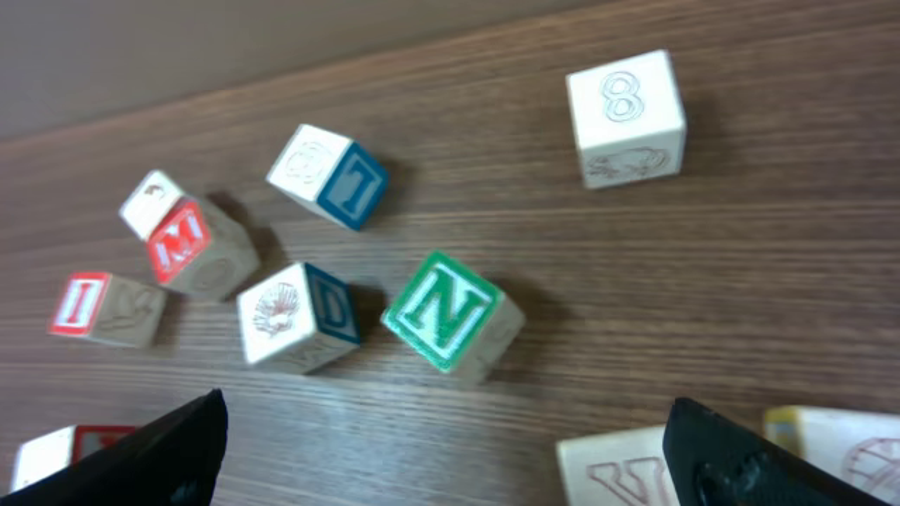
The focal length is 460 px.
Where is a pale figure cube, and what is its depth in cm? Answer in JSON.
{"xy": [629, 124], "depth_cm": 13.7}
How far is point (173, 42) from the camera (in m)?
0.253
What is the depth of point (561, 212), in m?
0.167
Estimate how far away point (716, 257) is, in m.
0.142
